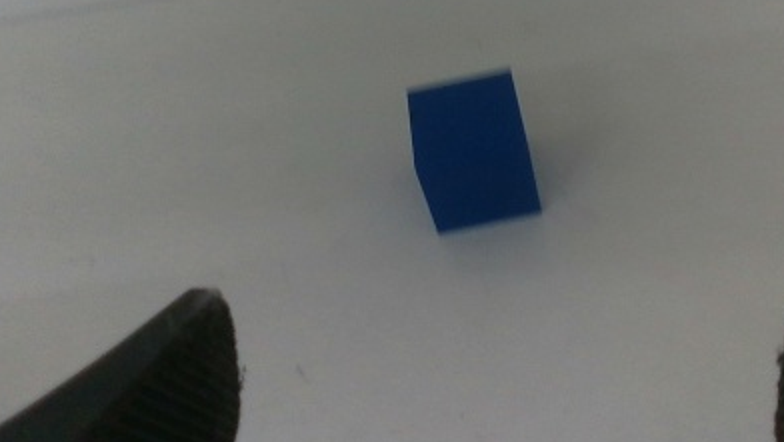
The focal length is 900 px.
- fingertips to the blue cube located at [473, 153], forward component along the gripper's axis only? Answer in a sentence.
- Projected onto the approach axis, the distance from the fingertips to the blue cube located at [473, 153] comes to 0.253 m.
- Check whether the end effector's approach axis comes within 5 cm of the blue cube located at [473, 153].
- No.
